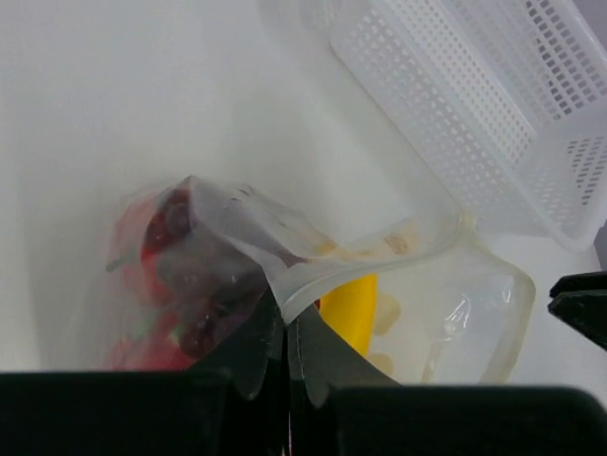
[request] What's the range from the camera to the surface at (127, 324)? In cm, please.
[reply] 31.6cm
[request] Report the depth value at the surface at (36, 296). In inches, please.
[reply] 11.7in
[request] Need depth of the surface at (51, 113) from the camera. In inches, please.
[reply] 12.9in
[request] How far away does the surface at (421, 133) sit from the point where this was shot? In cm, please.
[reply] 46.2cm
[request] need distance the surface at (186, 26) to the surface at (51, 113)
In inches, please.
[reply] 5.7in
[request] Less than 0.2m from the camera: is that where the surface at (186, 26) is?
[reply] No
